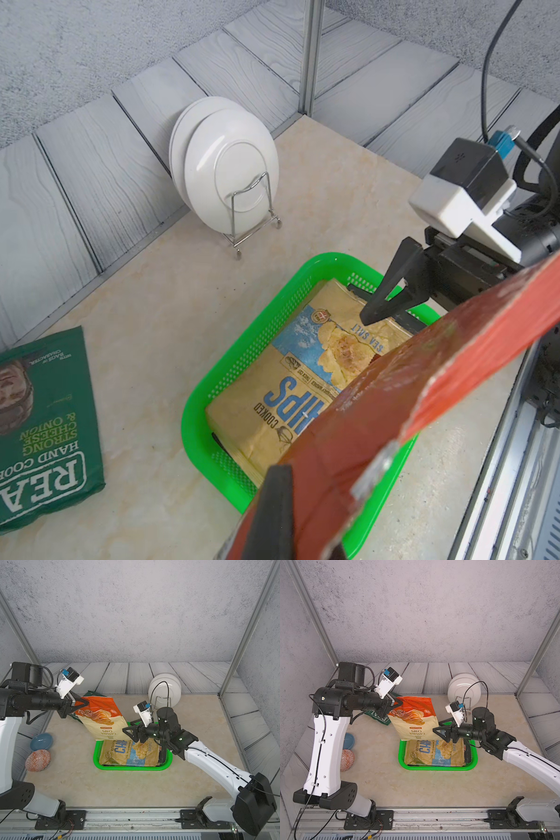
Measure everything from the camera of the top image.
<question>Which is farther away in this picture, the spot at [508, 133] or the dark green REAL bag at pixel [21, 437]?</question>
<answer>the dark green REAL bag at pixel [21, 437]</answer>
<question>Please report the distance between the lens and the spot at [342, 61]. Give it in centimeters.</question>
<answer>81 cm</answer>
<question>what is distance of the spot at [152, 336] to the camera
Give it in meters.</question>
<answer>0.54 m</answer>
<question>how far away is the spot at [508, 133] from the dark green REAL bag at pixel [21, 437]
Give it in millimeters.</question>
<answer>650 mm</answer>
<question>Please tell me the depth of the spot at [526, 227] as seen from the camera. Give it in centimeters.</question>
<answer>24 cm</answer>
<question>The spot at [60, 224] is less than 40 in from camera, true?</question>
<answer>yes</answer>
